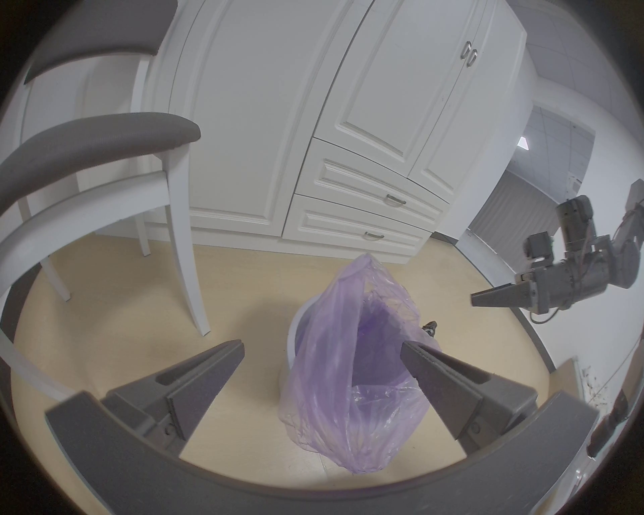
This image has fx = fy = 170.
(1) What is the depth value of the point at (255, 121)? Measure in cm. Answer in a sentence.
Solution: It's 36.1 cm away.
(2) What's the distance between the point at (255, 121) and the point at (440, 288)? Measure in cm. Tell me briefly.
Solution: Close to 124.9 cm.
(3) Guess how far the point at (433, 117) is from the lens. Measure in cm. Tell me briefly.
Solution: About 44.1 cm from the camera.
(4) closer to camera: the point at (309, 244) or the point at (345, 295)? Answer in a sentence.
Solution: The nearer one is the point at (345, 295).
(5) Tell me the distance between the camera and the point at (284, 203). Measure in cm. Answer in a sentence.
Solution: It's about 55.2 cm away.
